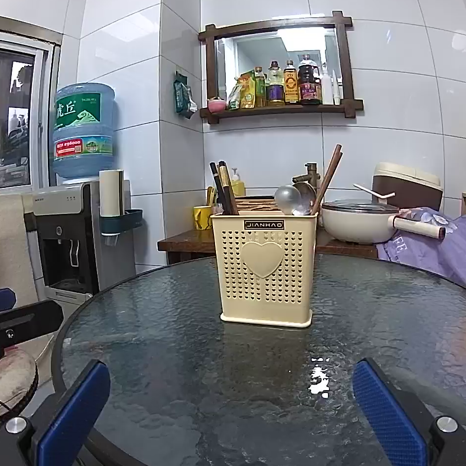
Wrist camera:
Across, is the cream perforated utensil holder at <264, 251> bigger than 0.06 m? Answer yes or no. Yes
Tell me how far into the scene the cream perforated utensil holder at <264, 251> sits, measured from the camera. 40.5 cm, roughly.
